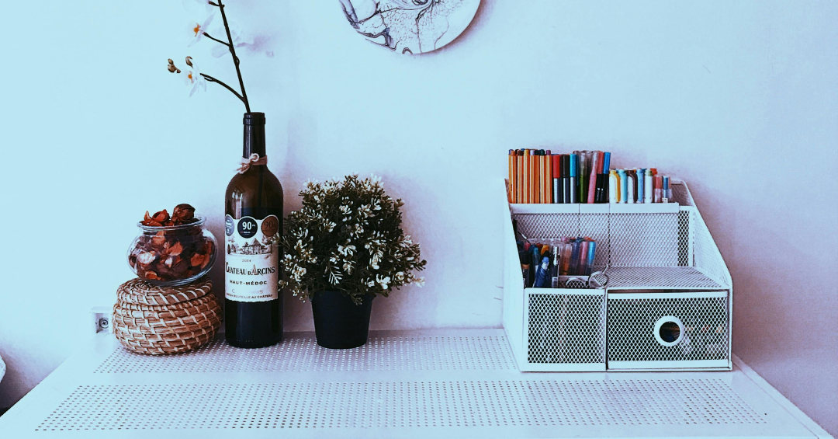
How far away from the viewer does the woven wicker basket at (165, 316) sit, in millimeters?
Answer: 998
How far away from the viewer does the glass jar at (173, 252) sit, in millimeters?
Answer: 1013
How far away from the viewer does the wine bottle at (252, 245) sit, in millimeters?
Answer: 1017
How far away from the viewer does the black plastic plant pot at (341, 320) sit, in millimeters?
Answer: 1034
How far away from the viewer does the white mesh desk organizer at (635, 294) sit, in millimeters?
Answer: 966
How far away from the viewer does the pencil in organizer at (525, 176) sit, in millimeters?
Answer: 1072
